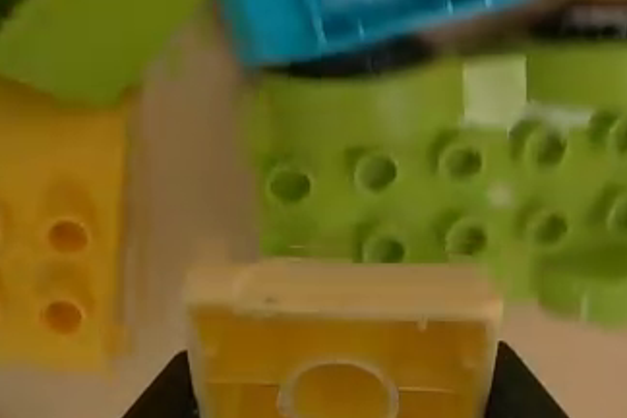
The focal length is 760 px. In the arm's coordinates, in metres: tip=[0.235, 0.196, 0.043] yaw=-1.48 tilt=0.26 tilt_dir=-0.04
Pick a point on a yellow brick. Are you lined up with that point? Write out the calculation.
Yellow brick: pixel (341, 312)
Spot straight below the gripper: (341, 389)
Offset right in the picture ≈ 0.000 m
Offset up in the picture ≈ 0.020 m
Picture right, in the arm's axes = (cos(yaw), sin(yaw)) = (cos(-1.48), sin(-1.48)) = (0.091, -0.996)
Picture up, in the arm's axes = (-sin(yaw), cos(yaw)) = (0.996, 0.091)
Move = offset right · picture right + offset up · picture up = 0.000 · (0.091, -0.996) + 0.020 · (0.996, 0.091) = (0.020, 0.002) m
Goal = tip + move = (0.235, 0.196) + (0.020, 0.002) = (0.255, 0.198) m
Distance to move = √(0.020² + 0.002²) = 0.02010 m
Lined up (within 0.02 m)? 0.02010 ≥ 0.02, so no
